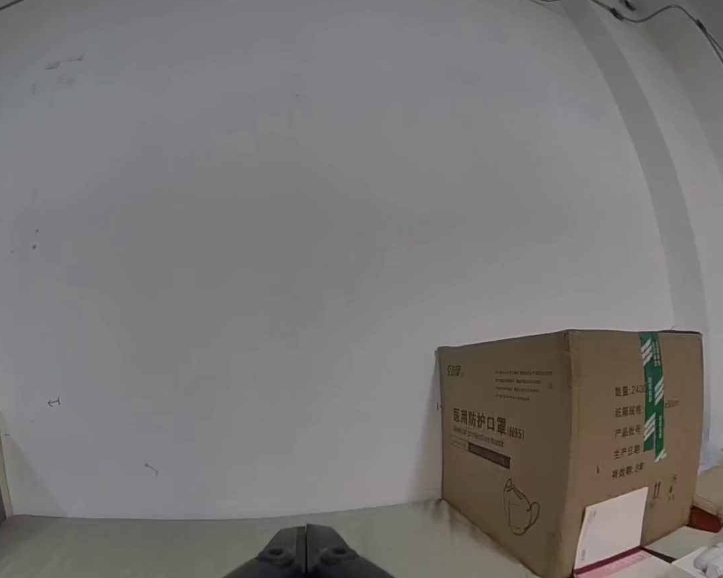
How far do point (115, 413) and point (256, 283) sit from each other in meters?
0.601

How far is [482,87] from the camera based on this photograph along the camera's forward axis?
1546 mm

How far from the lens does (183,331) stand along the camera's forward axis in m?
1.047

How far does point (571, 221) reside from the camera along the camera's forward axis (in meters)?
1.492

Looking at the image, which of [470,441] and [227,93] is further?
[227,93]

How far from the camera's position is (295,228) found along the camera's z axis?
120.1 cm

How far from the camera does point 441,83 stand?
4.901ft

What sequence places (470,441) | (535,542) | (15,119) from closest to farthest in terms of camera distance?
(535,542)
(470,441)
(15,119)

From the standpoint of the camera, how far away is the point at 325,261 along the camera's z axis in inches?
47.20

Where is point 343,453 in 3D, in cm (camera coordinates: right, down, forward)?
(-4.8, 49.6, 107.6)

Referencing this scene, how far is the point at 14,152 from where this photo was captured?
1030mm

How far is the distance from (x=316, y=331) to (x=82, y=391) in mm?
774

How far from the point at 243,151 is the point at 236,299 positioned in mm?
527

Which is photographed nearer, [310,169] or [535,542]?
[535,542]

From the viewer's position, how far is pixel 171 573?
574 mm

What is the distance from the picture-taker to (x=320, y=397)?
1.099m

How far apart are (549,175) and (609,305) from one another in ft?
1.982

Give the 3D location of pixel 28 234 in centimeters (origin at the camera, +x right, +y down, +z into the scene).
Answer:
(-113.7, -26.9, 98.4)

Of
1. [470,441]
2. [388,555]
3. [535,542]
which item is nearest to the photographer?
[535,542]

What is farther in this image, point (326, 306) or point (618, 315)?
point (618, 315)

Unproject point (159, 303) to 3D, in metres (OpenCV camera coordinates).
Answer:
(-0.610, 0.024, 1.048)

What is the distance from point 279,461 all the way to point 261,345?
1.167ft

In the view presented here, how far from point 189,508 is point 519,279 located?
1.384 meters
